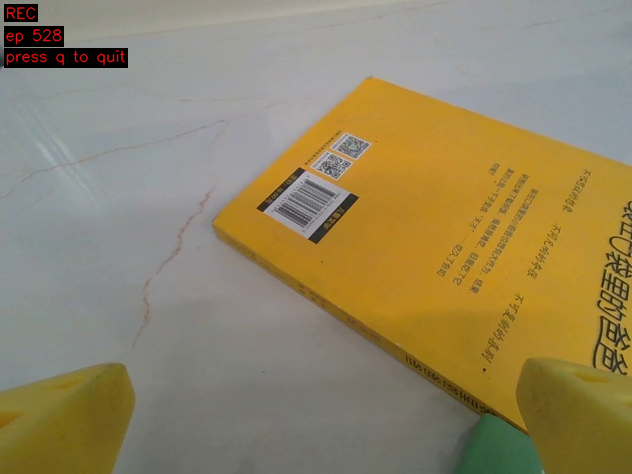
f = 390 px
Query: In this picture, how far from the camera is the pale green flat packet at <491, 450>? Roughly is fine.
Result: The pale green flat packet at <491, 450> appears at a camera distance of 12 cm.
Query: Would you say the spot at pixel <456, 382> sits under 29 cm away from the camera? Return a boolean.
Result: true
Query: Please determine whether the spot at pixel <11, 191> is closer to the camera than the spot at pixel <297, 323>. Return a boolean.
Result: false
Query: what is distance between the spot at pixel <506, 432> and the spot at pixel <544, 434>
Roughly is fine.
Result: The actual distance between the spot at pixel <506, 432> and the spot at pixel <544, 434> is close to 4 cm.
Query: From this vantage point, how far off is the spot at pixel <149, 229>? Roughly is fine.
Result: The depth at the spot at pixel <149, 229> is 21 cm.
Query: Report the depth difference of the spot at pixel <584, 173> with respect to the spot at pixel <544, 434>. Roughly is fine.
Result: From the camera, the spot at pixel <584, 173> is more distant than the spot at pixel <544, 434> by 10 cm.
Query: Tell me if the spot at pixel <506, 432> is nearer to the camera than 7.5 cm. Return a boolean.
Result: false
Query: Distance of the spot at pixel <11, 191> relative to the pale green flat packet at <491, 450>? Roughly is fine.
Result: Measured point to point, the pale green flat packet at <491, 450> and the spot at pixel <11, 191> are 29 cm apart.
